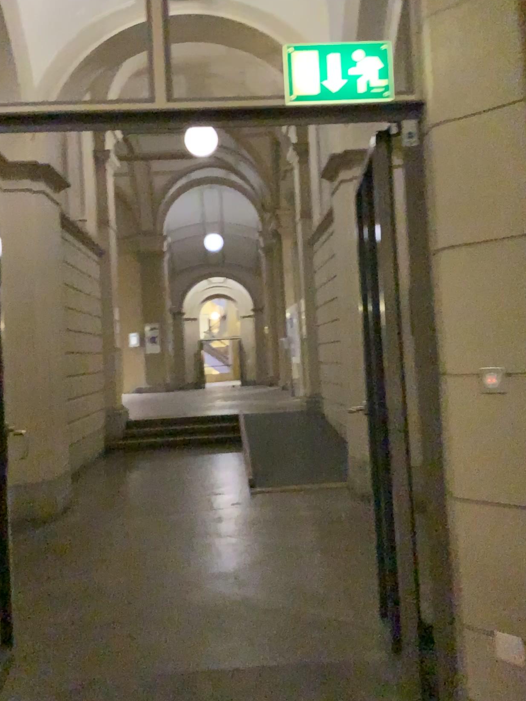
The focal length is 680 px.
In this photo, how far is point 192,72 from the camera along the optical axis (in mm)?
2301

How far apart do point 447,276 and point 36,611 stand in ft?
9.01

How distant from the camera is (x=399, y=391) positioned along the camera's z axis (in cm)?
270

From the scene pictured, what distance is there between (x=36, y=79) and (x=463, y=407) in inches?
70.7

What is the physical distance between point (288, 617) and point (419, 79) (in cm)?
253

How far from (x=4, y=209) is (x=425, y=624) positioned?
2.86 meters

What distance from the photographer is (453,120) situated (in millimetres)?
2141

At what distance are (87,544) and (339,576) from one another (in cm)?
184

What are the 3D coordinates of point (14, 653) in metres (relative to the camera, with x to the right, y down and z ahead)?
(-1.11, 1.34, 3.10)

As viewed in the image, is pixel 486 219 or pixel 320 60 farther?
pixel 320 60

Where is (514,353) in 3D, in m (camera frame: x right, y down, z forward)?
(0.75, 0.01, 2.02)

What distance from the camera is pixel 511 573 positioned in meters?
2.05

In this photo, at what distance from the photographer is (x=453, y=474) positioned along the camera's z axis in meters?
2.22

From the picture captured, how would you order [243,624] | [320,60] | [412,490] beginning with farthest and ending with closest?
[243,624] > [412,490] > [320,60]

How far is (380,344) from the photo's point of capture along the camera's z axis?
2.77 meters

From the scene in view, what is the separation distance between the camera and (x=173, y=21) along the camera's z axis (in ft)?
7.52

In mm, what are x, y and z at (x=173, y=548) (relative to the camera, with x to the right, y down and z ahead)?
(-601, 1325, 4646)

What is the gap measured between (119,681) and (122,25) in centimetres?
253

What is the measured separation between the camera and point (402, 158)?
7.92 feet

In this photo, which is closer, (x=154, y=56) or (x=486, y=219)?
(x=486, y=219)

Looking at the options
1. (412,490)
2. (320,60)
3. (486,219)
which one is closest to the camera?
(486,219)

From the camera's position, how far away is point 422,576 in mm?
2371
